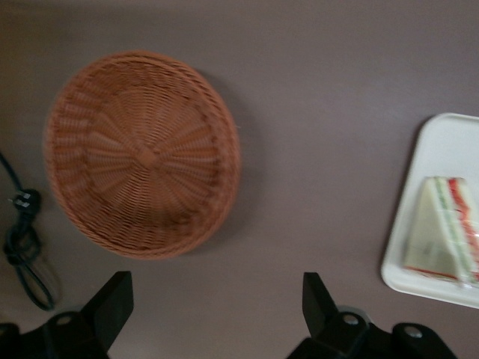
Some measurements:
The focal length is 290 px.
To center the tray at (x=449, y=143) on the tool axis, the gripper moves 12in to the right and 3in up.
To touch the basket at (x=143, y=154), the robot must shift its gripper 5in to the left, 2in up and 12in forward.
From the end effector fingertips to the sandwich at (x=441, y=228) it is 13in.
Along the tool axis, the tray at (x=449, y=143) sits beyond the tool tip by 10in.
